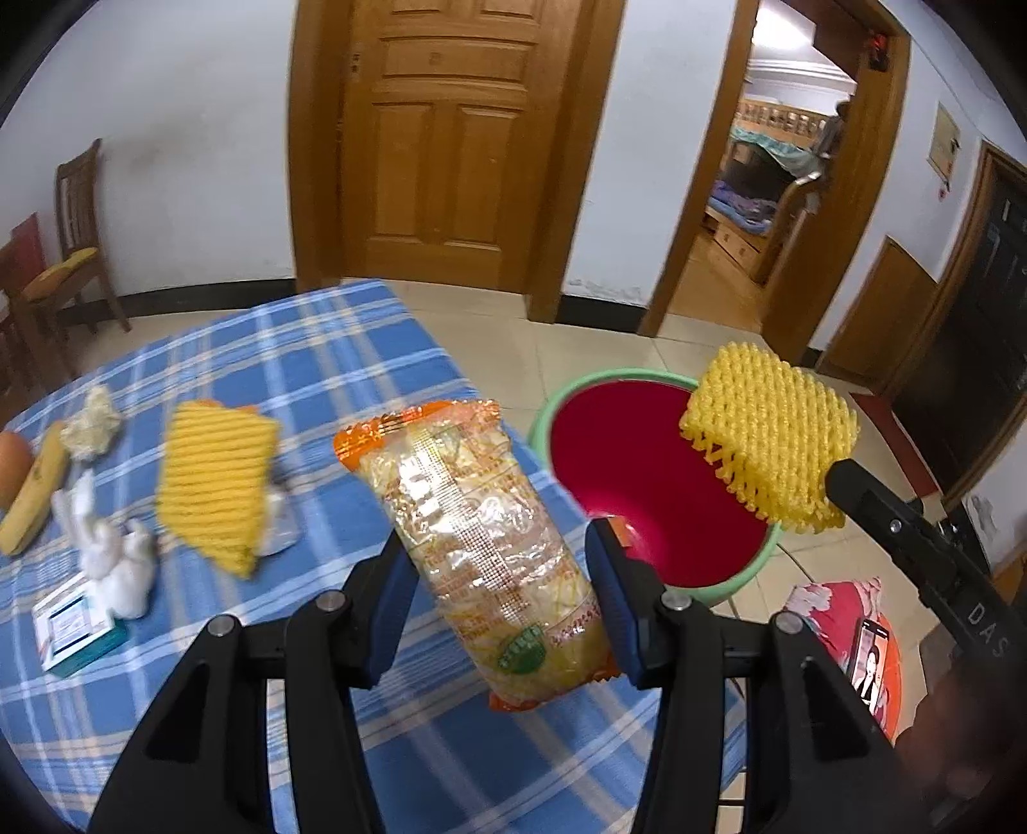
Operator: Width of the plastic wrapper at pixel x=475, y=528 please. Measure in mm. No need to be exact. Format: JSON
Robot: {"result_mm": 37}
